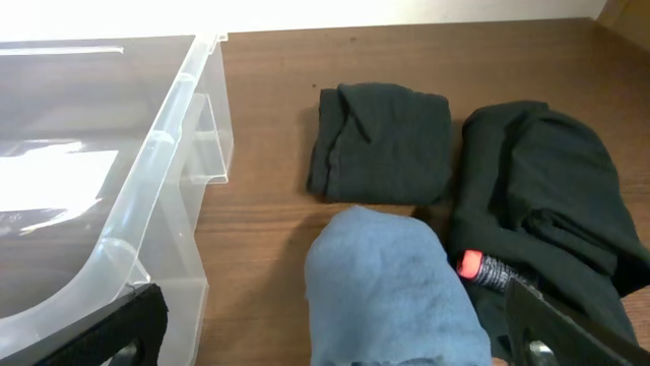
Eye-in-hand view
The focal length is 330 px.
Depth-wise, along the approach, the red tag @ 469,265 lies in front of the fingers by 9.1 cm.
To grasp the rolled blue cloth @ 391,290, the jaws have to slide right.
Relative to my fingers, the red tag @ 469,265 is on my right.
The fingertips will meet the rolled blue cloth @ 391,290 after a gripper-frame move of 3.5 cm right, 4.8 cm down and 5.7 cm forward.
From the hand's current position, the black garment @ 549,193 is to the right.
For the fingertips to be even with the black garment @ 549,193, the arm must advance 13.7 cm.
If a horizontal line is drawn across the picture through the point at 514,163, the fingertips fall below it.
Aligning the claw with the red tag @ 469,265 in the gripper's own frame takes 9.0 cm right and 6.0 cm down.
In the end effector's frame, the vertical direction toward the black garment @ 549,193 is down.
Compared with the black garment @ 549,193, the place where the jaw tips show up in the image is lower.
